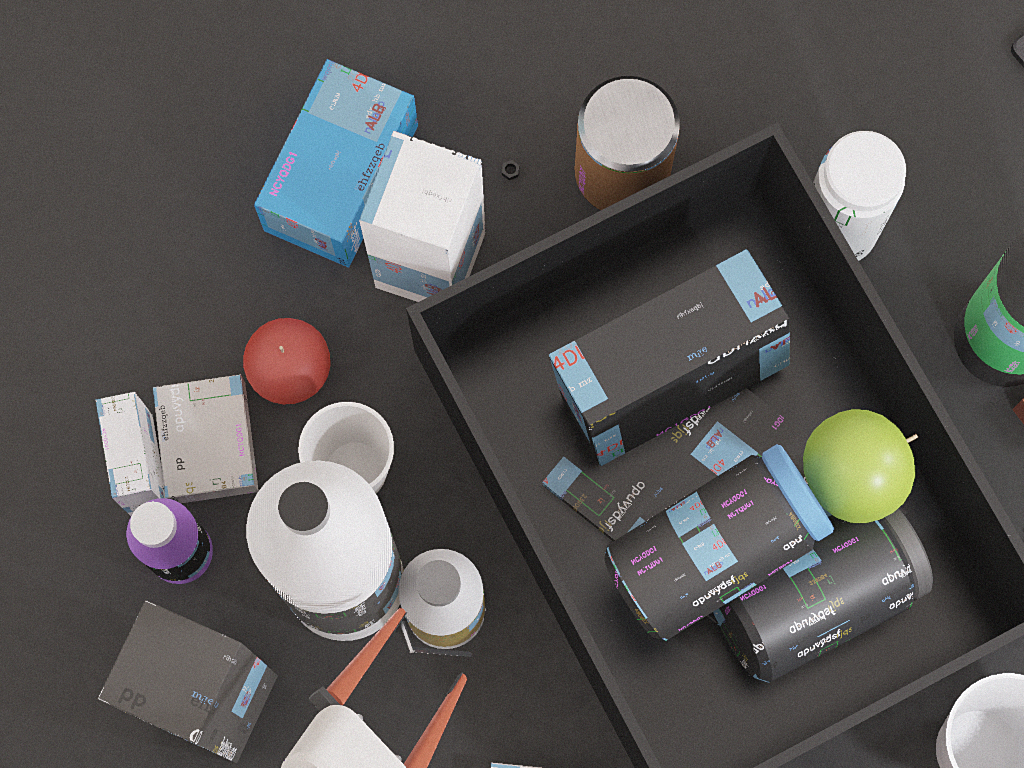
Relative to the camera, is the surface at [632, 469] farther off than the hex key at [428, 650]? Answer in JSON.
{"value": true}
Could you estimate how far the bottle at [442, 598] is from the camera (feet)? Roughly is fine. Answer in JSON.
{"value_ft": 5}
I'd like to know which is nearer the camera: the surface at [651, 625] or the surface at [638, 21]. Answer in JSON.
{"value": "surface at [651, 625]"}
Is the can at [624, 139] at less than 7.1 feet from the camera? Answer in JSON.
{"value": true}
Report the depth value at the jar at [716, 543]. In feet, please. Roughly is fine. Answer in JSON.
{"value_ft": 5}
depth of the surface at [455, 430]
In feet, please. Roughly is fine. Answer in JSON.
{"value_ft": 5}
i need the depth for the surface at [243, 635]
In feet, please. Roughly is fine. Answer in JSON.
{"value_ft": 5}
